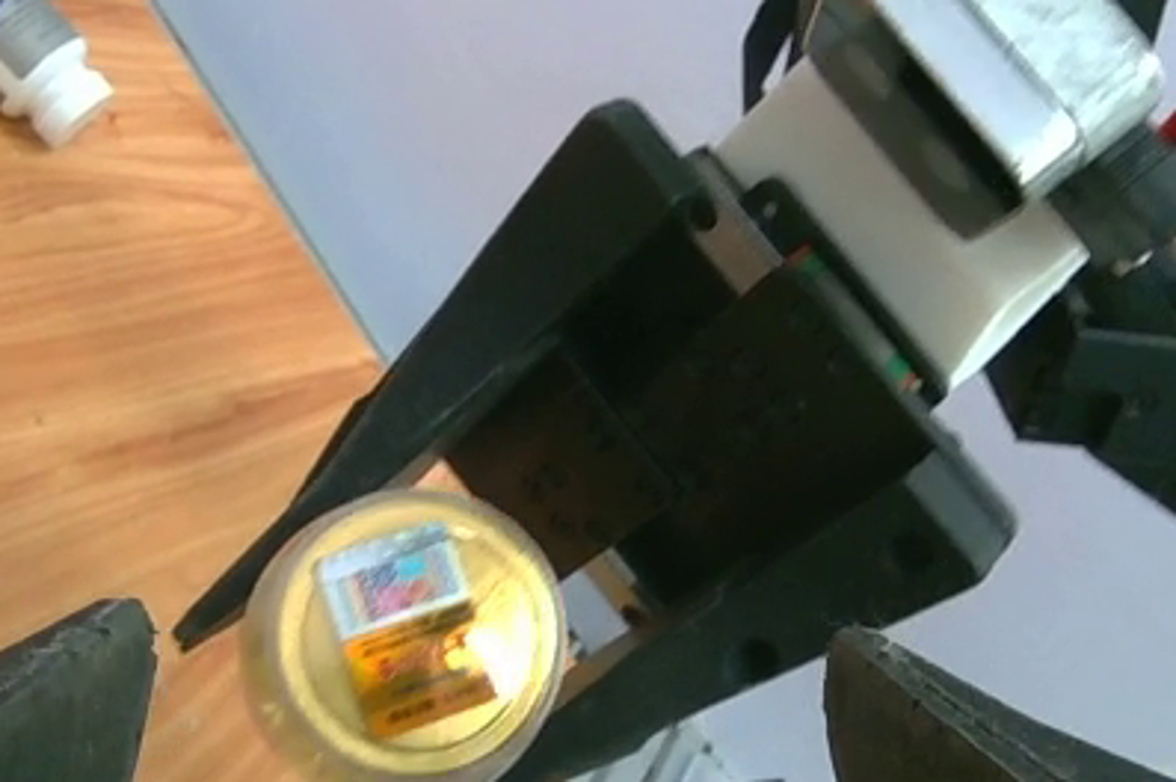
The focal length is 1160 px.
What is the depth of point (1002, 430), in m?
0.672
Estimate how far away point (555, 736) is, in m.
0.203
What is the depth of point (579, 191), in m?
0.191
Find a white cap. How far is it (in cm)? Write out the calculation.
Location: (78, 93)
Edges: (38, 133), (97, 74)
Size in pixels = √((97 − 38)² + (133 − 74)²) = 83 px
Actual size ≈ 3.8 cm
Depth = focal length × actual size ÷ size in pixels = 1160 × 3.8 ÷ 83 = 53.1 cm
